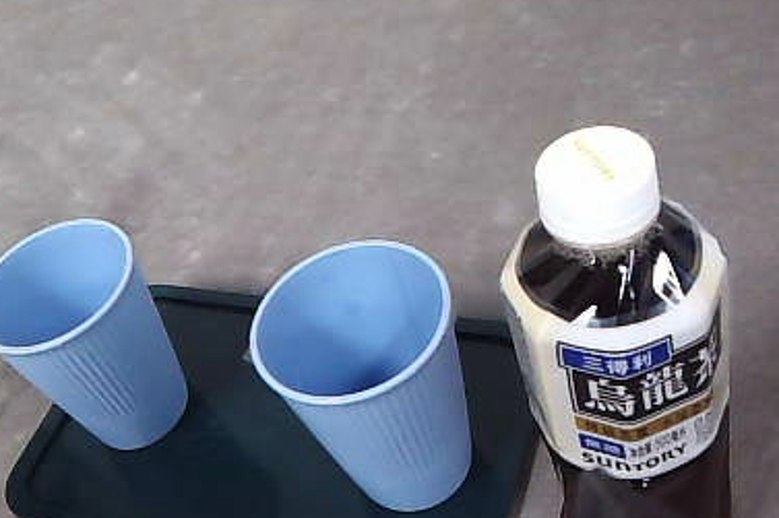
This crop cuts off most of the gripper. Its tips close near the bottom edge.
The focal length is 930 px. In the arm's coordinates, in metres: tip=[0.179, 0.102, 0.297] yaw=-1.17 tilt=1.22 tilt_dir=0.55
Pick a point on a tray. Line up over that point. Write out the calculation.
Tray: at (228, 492)
Spot straight below the gripper: below the image
Gap right in the image: about -0.129 m
Gap up in the image: about 0.194 m
Image right, in the arm's axes = (cos(yaw), sin(yaw)) = (cos(-1.17), sin(-1.17)) = (0.390, -0.921)
Image up, in the arm's axes = (-sin(yaw), cos(yaw)) = (0.921, 0.390)
Move = gap right * image right + gap up * image up = -0.129 * (0.390, -0.921) + 0.194 * (0.921, 0.390) = (0.128, 0.194) m
Goal = tip + move = (0.179, 0.102) + (0.128, 0.194) = (0.307, 0.296) m
Length of the move = sqrt(0.128^2 + 0.194^2) = 0.232 m
Lined up to begin with (within 0.02 m)? 0.232 >= 0.02, so no
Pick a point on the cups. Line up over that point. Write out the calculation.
Cups: at (83, 329)
Spot straight below the gripper: below the image
Gap right in the image: about -0.154 m
Gap up in the image: about 0.218 m
Image right, in the arm's axes = (cos(yaw), sin(yaw)) = (cos(-1.17), sin(-1.17)) = (0.390, -0.921)
Image up, in the arm's axes = (-sin(yaw), cos(yaw)) = (0.921, 0.390)
Move = gap right * image right + gap up * image up = -0.154 * (0.390, -0.921) + 0.218 * (0.921, 0.390) = (0.141, 0.227) m
Goal = tip + move = (0.179, 0.102) + (0.141, 0.227) = (0.320, 0.329) m
Length of the move = sqrt(0.141^2 + 0.227^2) = 0.267 m
Lined up to begin with (within 0.02 m)? 0.267 >= 0.02, so no
